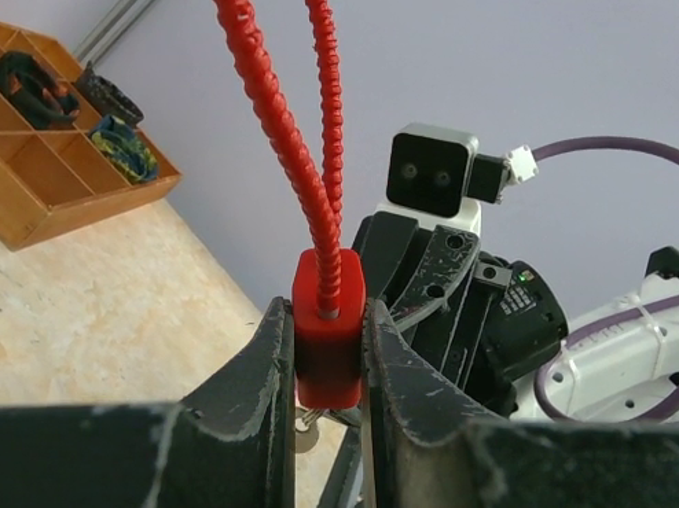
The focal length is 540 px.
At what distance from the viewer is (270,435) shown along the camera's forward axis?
0.209ft

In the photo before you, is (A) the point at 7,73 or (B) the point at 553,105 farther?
(B) the point at 553,105

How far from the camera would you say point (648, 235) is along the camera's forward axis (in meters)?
0.736

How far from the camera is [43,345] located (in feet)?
1.306

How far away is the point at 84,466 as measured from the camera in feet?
0.104

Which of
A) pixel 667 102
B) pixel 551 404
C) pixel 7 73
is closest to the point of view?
pixel 551 404

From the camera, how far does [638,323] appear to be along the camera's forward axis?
387 millimetres

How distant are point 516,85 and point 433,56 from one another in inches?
4.79

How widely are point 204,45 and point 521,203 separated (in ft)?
1.731

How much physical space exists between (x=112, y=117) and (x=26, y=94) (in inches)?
5.03

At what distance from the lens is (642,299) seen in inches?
15.78

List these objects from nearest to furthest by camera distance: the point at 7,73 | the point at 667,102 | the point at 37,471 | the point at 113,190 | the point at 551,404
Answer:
the point at 37,471, the point at 551,404, the point at 7,73, the point at 113,190, the point at 667,102

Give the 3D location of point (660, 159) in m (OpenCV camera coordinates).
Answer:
(0.433, -0.127, 0.725)

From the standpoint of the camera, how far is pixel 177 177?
73.6cm

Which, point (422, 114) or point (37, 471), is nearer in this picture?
point (37, 471)

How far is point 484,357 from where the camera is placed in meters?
0.313

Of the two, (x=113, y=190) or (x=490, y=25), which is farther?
(x=490, y=25)

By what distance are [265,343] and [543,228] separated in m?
0.716

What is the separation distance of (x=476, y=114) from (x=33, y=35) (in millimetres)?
599

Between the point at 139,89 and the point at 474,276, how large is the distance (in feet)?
2.416

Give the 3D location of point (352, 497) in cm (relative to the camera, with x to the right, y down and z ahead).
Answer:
(1.5, 27.7, 61.4)

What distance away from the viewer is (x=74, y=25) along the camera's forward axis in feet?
2.552

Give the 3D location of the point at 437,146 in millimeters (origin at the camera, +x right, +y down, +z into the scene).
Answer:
(50, -55, 273)
